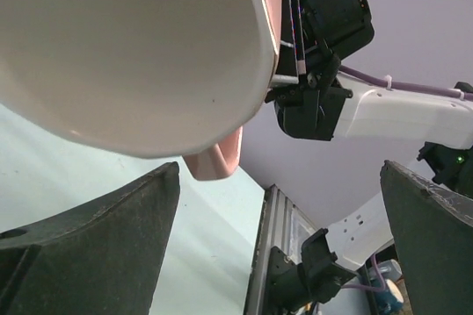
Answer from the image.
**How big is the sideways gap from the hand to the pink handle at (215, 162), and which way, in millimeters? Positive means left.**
24

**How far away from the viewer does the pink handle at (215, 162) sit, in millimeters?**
131

